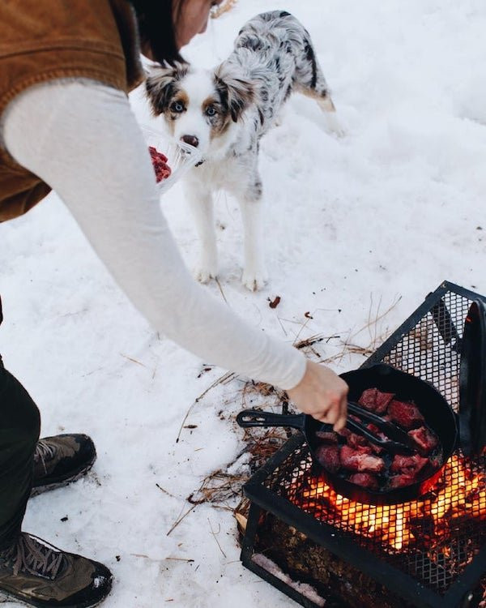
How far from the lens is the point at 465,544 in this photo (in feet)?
6.24

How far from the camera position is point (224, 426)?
9.34 feet

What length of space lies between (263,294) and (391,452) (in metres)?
1.65

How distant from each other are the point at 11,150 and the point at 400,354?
187 cm

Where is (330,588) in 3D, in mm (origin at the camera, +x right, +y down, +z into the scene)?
(327, 1058, 2178)

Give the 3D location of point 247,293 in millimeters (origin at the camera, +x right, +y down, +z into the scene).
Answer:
(27, -62, 3568)

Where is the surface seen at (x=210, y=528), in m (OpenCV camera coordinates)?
(-0.14, 0.96, 2.51)

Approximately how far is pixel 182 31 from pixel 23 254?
2.86 meters

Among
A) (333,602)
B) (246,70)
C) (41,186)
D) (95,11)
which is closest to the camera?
(95,11)

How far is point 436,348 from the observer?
2.96 m

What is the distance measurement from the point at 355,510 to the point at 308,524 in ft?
0.61

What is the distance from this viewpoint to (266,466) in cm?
209

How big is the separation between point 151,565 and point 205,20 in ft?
6.77

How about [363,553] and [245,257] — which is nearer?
[363,553]

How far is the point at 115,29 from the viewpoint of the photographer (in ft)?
3.34

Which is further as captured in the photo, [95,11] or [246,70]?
[246,70]

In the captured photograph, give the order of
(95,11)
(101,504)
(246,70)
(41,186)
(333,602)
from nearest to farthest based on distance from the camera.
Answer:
(95,11) → (41,186) → (333,602) → (101,504) → (246,70)

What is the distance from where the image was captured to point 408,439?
1916mm

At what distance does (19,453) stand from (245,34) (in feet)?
10.0

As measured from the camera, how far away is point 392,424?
188 centimetres

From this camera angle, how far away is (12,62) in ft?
3.02

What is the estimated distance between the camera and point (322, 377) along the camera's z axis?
1.46 m

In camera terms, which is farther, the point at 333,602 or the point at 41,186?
the point at 333,602
